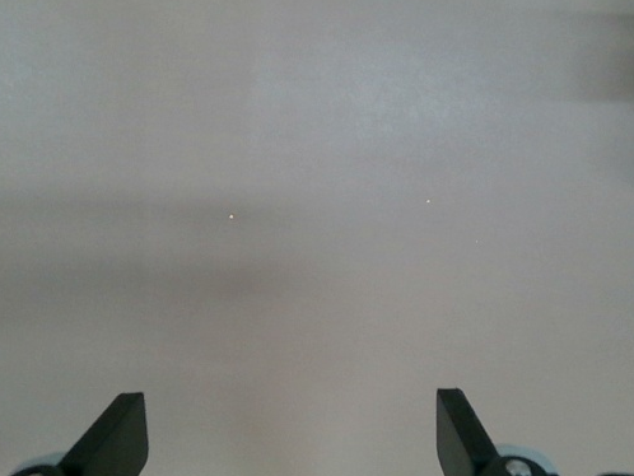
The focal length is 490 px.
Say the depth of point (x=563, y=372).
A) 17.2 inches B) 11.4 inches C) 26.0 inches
C)
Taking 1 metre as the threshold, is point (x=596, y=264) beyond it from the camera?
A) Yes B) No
B)
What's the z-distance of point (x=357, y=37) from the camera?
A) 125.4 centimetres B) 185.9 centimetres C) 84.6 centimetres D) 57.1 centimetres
D)
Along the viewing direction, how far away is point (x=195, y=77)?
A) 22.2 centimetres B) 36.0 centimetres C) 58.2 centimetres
C)
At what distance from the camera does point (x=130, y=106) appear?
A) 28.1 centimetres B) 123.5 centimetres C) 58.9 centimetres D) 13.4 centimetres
C)
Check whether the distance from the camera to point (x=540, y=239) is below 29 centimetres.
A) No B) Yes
A)
